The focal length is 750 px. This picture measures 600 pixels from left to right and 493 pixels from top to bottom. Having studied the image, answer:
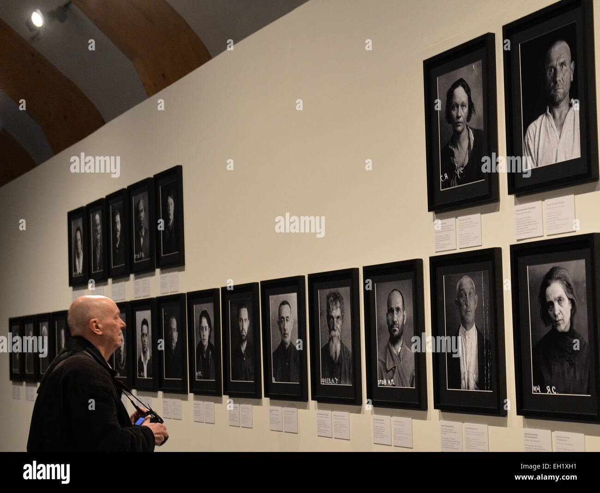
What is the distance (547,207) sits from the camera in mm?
4875

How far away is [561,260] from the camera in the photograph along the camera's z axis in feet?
15.6

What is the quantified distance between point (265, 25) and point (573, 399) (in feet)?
22.1

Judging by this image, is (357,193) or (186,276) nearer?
(357,193)

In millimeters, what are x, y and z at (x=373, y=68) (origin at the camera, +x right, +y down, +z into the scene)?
(629, -1528, 6449)

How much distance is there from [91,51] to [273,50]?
546 centimetres

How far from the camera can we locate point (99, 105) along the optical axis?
516 inches

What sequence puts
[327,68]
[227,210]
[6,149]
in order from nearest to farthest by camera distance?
[327,68] → [227,210] → [6,149]

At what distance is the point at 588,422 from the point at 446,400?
1.22 m

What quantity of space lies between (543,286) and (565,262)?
0.22m

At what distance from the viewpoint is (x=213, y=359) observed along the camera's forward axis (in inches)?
333

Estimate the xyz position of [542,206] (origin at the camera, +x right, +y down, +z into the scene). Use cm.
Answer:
(159, -26, 491)

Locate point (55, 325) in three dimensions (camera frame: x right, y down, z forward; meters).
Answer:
(-4.10, 1.32, 12.58)

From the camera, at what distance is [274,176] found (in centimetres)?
767

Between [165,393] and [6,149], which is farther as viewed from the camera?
[6,149]

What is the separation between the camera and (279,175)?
7.59m

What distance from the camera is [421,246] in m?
5.84

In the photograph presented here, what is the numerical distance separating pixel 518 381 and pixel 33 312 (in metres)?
10.8

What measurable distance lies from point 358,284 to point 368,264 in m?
0.19

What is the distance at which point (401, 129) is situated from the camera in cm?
610

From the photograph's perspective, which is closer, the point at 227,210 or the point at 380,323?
the point at 380,323

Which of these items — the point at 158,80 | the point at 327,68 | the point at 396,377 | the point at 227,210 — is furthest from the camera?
the point at 158,80

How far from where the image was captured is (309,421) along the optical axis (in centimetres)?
697
